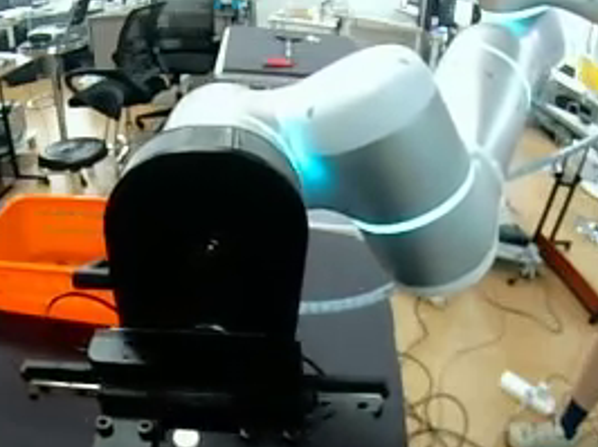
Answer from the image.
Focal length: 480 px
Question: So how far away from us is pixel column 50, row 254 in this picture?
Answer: 58.8 cm

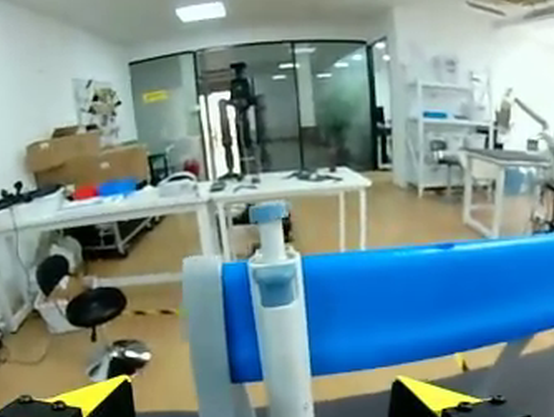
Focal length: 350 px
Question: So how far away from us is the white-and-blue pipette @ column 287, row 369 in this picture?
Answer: 15.3 cm

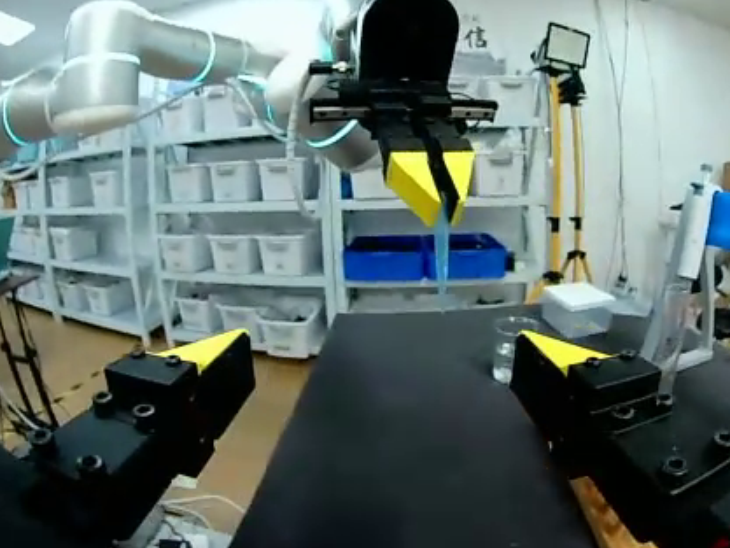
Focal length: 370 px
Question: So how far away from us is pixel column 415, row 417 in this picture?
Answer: 43.8 cm

